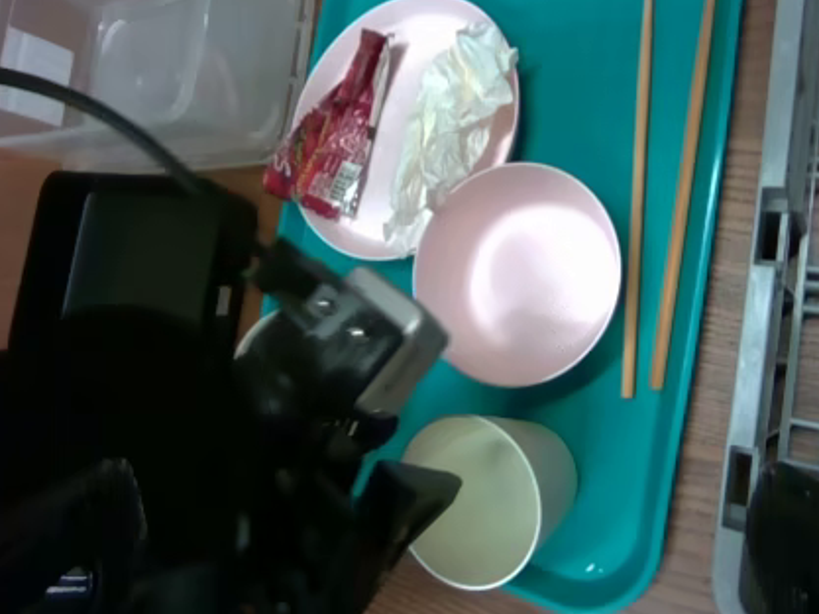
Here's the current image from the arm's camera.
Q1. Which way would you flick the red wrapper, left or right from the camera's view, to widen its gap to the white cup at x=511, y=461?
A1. left

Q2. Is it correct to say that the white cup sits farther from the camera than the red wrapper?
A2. no

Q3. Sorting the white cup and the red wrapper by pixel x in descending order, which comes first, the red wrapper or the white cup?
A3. the white cup

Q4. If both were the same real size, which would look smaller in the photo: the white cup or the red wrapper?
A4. the red wrapper

